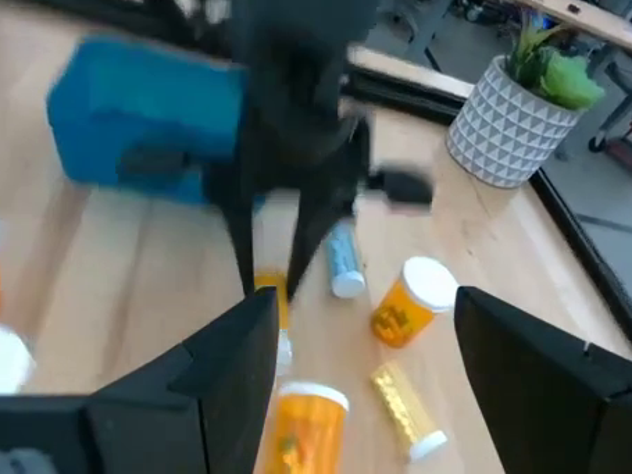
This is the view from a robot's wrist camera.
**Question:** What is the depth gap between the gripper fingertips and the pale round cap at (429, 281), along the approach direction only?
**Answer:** The approach depth from the fingertips to the pale round cap at (429, 281) is about 19.6 cm.

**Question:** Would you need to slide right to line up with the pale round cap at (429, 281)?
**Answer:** Yes.

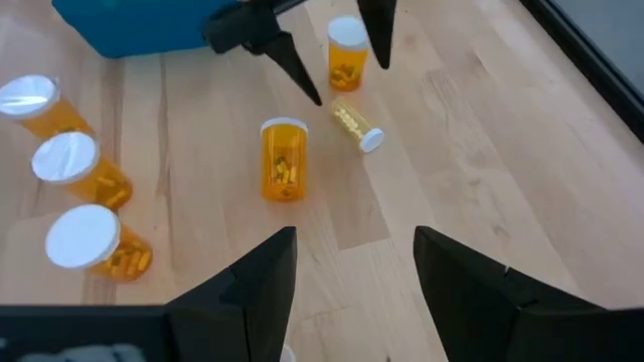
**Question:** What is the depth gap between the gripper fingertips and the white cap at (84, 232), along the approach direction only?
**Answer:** The approach depth from the fingertips to the white cap at (84, 232) is about 9.7 cm.

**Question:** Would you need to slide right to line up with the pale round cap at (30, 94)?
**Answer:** No.

